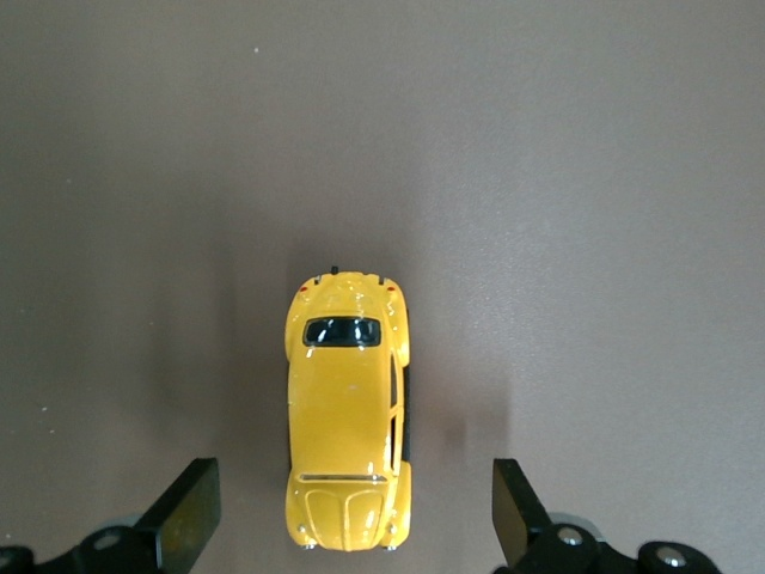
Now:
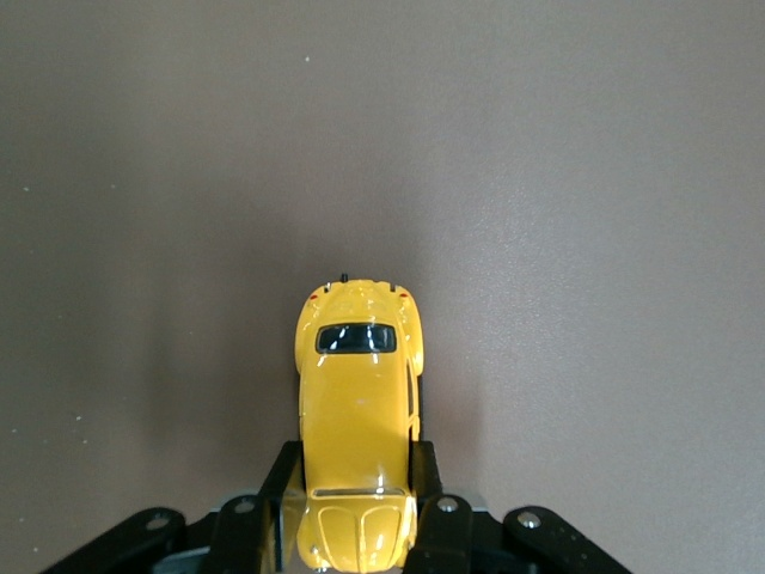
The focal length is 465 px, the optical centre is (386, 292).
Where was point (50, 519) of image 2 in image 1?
[22, 506]
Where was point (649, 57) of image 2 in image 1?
[592, 42]
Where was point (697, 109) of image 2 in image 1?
[639, 92]
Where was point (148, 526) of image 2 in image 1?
on the gripper
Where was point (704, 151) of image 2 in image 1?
[646, 133]
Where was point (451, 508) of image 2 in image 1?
on the gripper
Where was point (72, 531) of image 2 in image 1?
[43, 517]
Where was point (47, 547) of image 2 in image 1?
[19, 533]
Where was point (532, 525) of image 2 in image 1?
on the gripper
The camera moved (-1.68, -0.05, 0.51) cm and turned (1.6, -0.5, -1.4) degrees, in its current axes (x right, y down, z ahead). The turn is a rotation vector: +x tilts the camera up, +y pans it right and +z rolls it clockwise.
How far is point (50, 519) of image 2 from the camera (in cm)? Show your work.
In image 1: (22, 506)
Lens distortion: small
Corrected for the turn = (22, 506) rotated by (-1.6, 0.5, 1.4) degrees = (19, 511)
Disparity in x = 19 - 50 = -31 px
Pixels from centre = 19 - 386 = -367 px
Depth = (focal length * move right - pixels from centre * move ahead) / disparity = (465 * (-1.68) - (-367) * 0.51) / (-31) = (-781.2 - (-187.17)) / (-31) = -594.03 / (-31) = 19.2 cm
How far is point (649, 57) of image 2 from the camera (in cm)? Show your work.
In image 1: (592, 42)
Lens distortion: small
Corrected for the turn = (592, 42) rotated by (-1.6, 0.5, 1.4) degrees = (600, 63)
Disparity in x = 600 - 649 = -49 px
Pixels from centre = 600 - 386 = 214 px
Depth = (focal length * move right - pixels from centre * move ahead) / disparity = (465 * (-1.68) - 214 * 0.51) / (-49) = (-781.2 - 109.14) / (-49) = -890.34 / (-49) = 18.2 cm
